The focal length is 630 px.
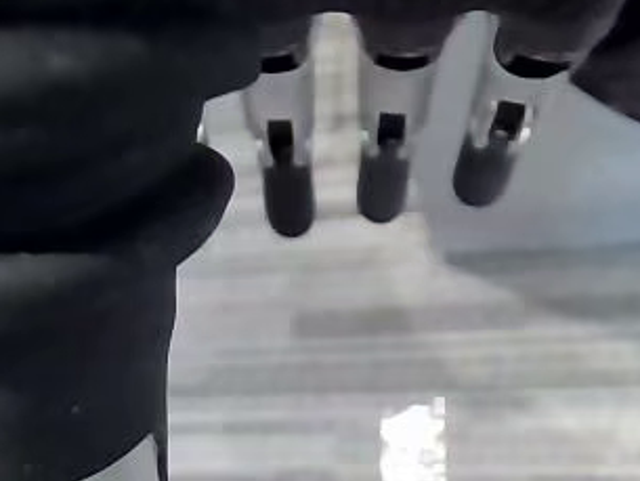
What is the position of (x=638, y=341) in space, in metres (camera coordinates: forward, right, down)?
(0.541, 0.286, 0.089)

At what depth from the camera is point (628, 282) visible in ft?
1.845

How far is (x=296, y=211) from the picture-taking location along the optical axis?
16.2 cm

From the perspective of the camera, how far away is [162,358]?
7.0 centimetres

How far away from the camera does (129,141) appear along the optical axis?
0.175 ft

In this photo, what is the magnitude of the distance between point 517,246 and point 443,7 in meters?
0.548

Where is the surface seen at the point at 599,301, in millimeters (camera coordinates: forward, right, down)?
(563, 258, 55)

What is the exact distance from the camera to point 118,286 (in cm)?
5.8

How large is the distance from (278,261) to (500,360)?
0.255 m

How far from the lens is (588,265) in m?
0.579

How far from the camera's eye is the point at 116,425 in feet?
0.211

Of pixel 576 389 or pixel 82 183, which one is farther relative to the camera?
pixel 576 389

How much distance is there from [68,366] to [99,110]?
0.023m

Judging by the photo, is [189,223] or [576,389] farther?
[576,389]

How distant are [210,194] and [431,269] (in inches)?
22.62

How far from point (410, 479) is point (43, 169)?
56.6cm

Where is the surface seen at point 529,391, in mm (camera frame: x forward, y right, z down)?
(553, 191, 137)

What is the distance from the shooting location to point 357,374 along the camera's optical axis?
61.0cm

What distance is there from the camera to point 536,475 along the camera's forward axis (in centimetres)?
52.6

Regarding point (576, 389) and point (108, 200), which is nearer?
point (108, 200)
